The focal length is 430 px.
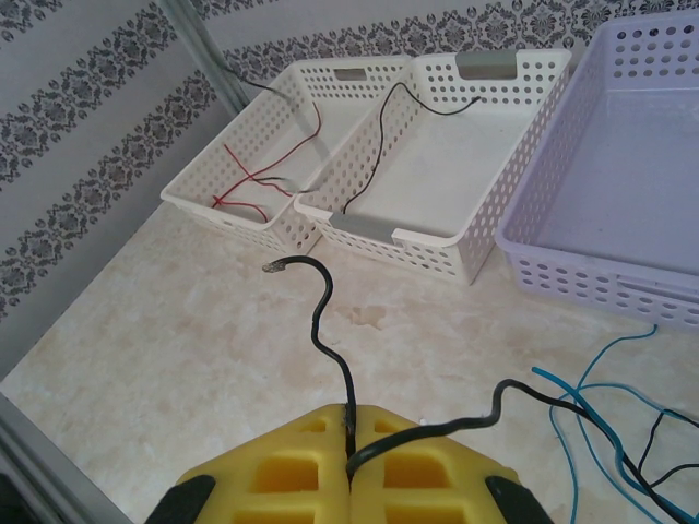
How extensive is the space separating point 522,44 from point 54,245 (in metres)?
0.790

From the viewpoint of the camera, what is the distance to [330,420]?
0.083 meters

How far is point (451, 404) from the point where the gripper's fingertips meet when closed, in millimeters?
296

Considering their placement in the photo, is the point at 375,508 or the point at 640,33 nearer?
the point at 375,508

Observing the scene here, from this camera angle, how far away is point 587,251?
15.74 inches

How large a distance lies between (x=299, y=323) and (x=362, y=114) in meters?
0.389

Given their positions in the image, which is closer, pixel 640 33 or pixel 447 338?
pixel 447 338

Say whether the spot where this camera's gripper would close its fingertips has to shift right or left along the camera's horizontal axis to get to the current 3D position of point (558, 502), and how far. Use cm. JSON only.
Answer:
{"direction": "right", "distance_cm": 14.4}

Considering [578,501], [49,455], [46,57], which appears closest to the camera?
[578,501]

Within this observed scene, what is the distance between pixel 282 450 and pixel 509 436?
310 millimetres

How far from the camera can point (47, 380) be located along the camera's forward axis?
0.592 m

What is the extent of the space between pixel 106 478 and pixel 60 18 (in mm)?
680

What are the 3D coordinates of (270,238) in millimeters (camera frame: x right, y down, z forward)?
(-95, -33, 512)

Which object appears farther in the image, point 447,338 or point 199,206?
point 199,206

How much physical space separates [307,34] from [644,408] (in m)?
0.716

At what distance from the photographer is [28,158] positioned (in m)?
0.666

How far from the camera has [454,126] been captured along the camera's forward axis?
58.9 cm

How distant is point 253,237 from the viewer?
1.796ft

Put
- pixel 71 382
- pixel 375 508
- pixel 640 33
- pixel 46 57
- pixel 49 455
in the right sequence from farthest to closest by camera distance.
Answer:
pixel 46 57, pixel 71 382, pixel 49 455, pixel 640 33, pixel 375 508

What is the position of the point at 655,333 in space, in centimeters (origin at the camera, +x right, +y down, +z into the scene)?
(24.3, 5.3, 33.7)

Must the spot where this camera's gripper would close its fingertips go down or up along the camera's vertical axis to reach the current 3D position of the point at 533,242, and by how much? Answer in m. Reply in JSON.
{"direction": "up", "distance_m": 0.059}

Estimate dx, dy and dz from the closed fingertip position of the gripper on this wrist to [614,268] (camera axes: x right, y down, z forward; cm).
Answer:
(18.4, -3.4, 20.4)

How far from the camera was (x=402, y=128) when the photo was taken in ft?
1.955

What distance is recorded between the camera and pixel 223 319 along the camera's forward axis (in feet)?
1.755

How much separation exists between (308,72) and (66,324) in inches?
22.29

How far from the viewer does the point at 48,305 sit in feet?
2.369

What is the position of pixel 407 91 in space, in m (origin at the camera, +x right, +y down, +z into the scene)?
(0.080, -0.241, 0.589)
